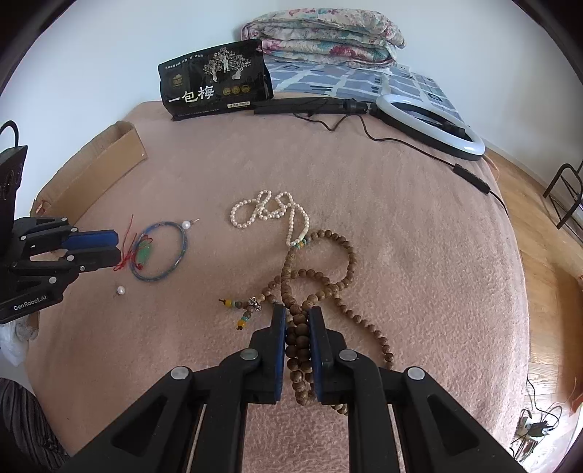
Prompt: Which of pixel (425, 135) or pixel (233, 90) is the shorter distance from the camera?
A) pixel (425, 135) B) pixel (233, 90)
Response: A

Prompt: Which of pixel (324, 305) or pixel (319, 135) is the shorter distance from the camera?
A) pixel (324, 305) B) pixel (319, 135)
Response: A

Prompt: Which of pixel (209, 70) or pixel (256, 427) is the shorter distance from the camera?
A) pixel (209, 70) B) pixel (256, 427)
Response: B

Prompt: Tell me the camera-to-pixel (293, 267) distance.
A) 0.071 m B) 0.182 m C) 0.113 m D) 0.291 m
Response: B

